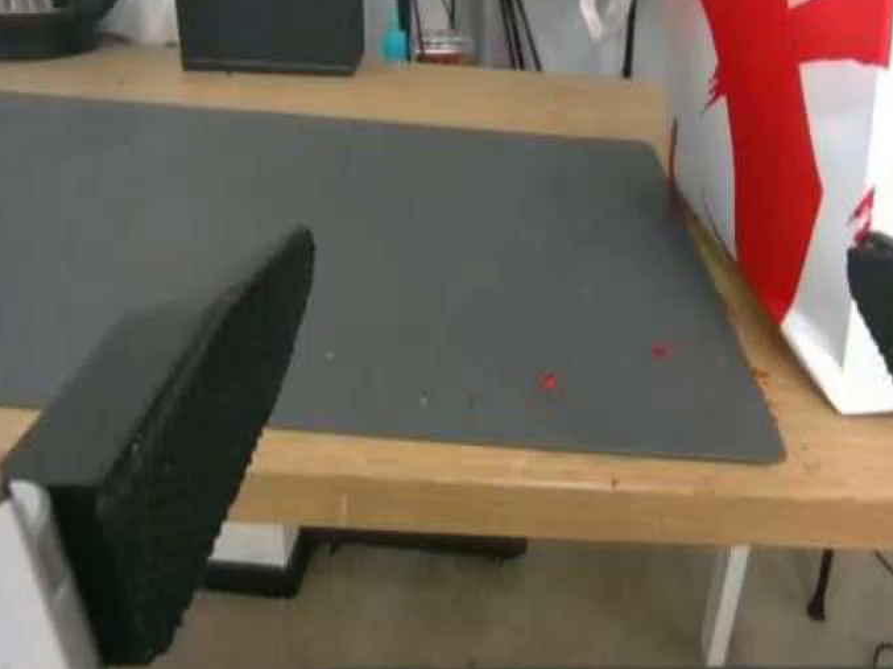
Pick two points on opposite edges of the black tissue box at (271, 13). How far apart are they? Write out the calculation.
Actual size: about 21.1 cm
Edge pixels: (177, 10), (362, 16)
Size in pixels = sqrt((362 - 177)^2 + (16 - 10)^2) = 185 px
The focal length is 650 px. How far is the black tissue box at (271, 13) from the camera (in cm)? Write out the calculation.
Distance from the camera = focal length * actual size / size in pixels = 650 * 21.1 / 185 = 74.1 cm
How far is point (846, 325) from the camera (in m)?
0.310
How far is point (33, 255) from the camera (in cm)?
38.3
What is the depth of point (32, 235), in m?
0.401
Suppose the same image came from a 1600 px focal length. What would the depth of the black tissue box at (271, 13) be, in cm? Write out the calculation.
Distance from the camera = focal length * actual size / size in pixels = 1600 * 21.1 / 185 = 182.5 cm
